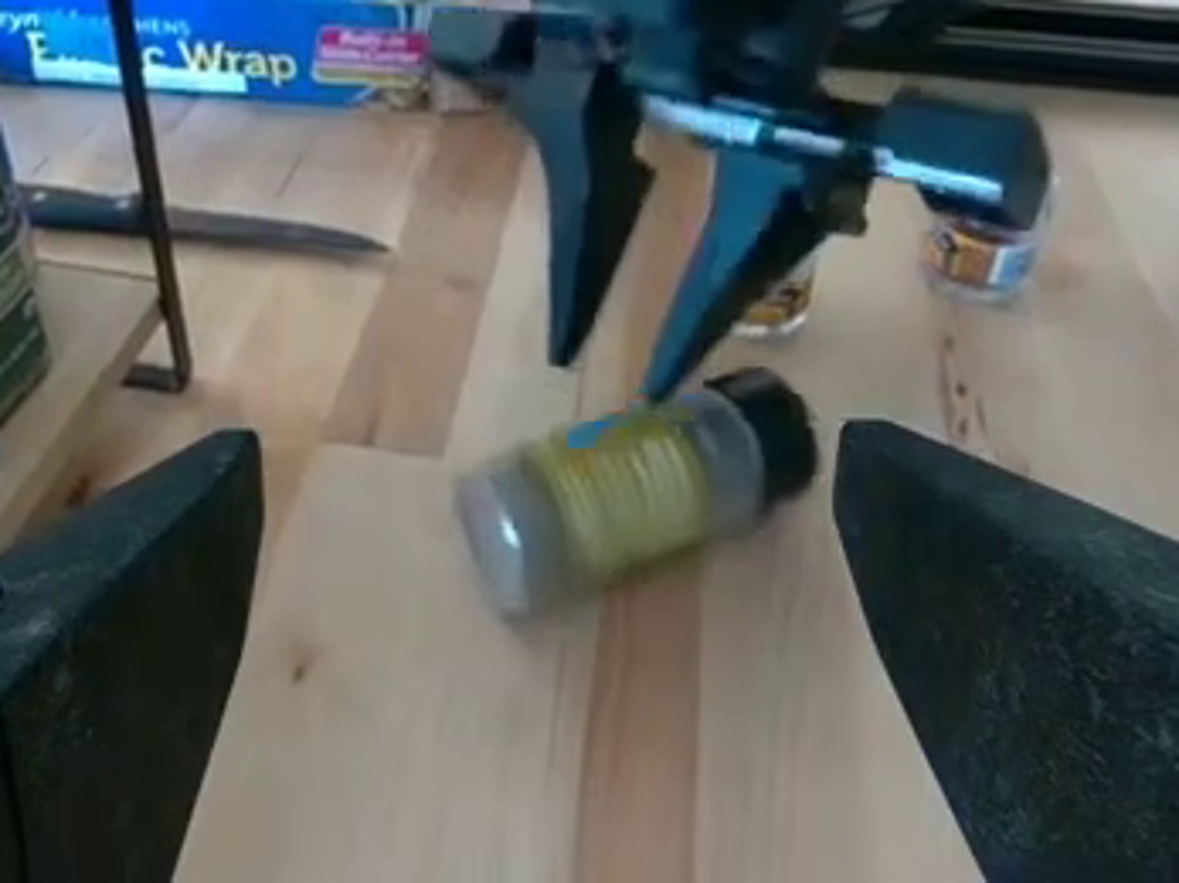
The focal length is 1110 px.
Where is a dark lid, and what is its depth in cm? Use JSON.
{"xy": [752, 388], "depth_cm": 33.4}
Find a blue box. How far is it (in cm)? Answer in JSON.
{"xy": [270, 28], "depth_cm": 55.5}
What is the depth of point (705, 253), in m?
0.301
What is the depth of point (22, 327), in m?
0.329
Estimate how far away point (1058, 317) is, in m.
0.434
